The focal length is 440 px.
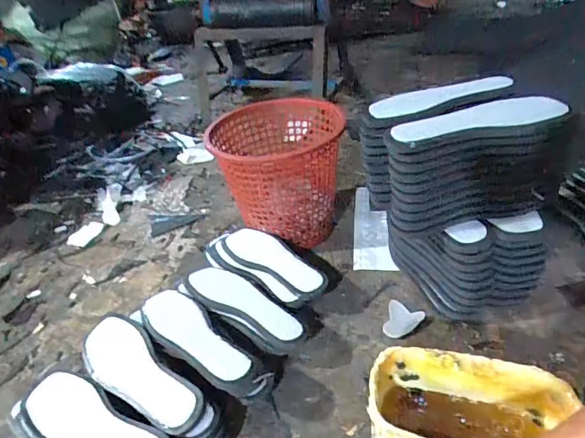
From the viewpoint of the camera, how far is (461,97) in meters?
0.654

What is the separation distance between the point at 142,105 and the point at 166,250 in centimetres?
85.0

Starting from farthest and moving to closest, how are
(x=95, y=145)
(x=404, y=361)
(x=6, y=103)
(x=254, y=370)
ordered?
(x=95, y=145) → (x=6, y=103) → (x=254, y=370) → (x=404, y=361)

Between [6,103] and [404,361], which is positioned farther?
[6,103]

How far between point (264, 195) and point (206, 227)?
0.263 m

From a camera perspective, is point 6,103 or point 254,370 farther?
point 6,103

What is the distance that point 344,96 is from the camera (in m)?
1.439

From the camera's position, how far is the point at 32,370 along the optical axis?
2.340ft

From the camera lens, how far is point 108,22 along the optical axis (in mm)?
2202

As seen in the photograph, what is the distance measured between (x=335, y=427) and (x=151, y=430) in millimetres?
233

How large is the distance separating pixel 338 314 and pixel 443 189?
0.266m

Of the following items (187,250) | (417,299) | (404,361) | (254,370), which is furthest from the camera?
(187,250)

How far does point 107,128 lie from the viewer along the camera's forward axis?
4.582ft

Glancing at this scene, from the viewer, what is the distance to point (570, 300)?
0.700 m

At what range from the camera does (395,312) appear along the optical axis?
0.719 metres

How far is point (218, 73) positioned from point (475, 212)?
1.245 metres

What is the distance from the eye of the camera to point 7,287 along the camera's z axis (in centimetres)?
88.5

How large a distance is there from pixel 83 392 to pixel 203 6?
136.1 centimetres

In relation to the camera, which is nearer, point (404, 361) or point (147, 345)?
point (404, 361)

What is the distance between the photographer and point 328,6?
1.577 m

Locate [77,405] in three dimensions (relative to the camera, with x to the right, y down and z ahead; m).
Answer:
(-0.272, 0.235, 0.556)

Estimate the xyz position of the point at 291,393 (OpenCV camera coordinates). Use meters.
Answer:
(-0.002, 0.243, 0.613)

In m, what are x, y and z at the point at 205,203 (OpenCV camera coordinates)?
(-0.214, -0.039, 1.088)
